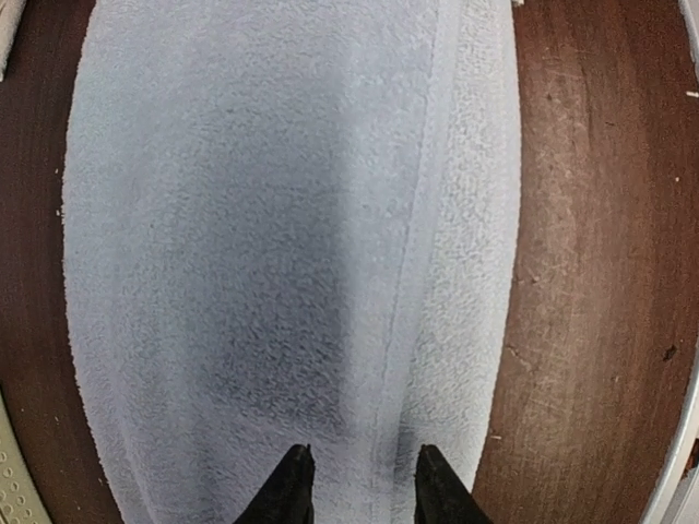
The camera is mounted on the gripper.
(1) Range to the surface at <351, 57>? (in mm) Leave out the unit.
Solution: 103
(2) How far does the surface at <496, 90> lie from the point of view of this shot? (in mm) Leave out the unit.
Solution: 94
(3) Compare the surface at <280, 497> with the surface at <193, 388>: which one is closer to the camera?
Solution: surface at <280, 497>
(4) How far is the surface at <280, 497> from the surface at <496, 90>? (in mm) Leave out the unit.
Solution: 119
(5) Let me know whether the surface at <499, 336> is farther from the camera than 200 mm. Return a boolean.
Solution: false
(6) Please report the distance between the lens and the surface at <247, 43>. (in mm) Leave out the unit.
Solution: 109
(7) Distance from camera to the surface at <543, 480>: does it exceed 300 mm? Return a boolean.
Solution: false
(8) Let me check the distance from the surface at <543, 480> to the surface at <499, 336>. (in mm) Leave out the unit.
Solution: 61
